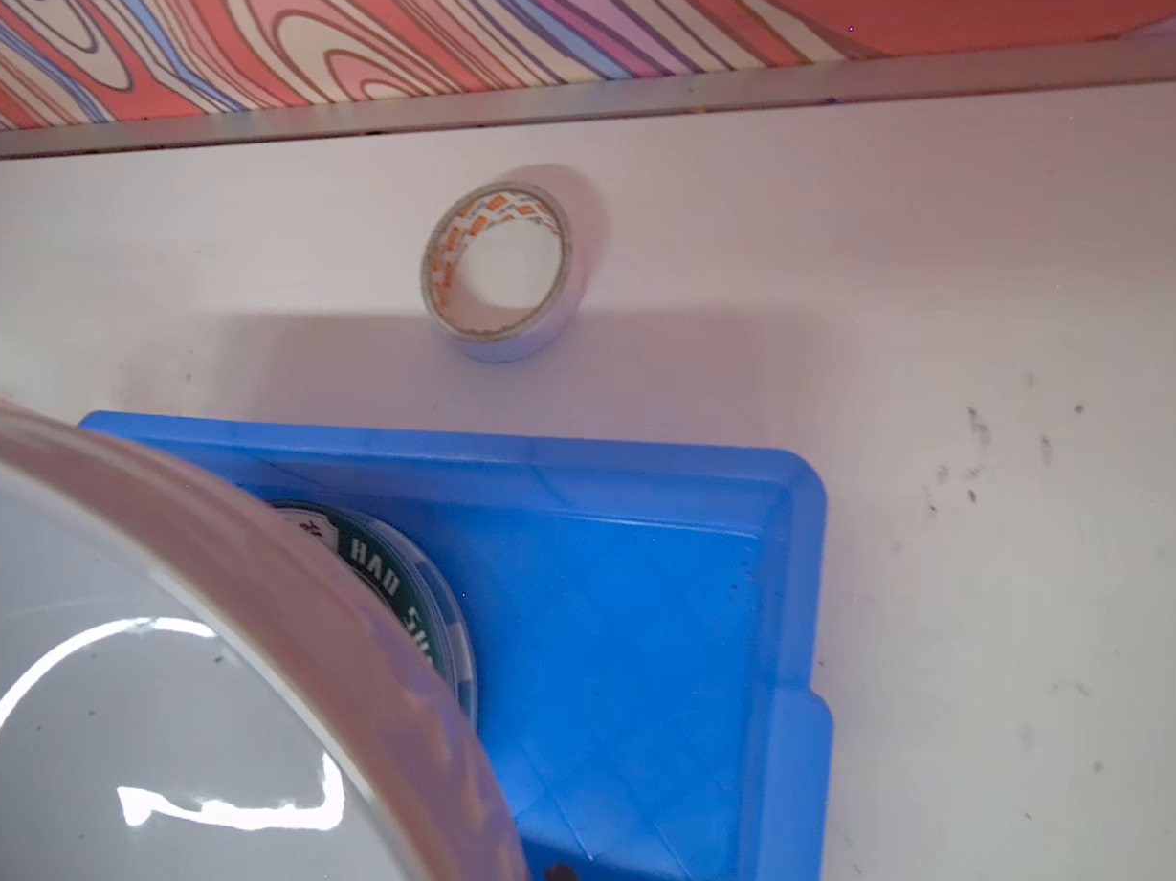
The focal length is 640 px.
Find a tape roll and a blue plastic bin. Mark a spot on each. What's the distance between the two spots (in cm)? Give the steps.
Tape roll: pixel (492, 205), depth ≈ 37.0 cm
Blue plastic bin: pixel (626, 559), depth ≈ 32.9 cm
Offset across the image ≈ 20.2 cm
Depth offset = 37.0 - 32.9 = 4.1 cm
Distance = sqrt(offset across the image^2 + depth offset^2) = sqrt(20.2^2 + 4.1^2) = 20.6 cm
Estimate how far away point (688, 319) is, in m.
0.341
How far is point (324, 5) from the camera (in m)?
0.388
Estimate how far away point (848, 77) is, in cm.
34.5
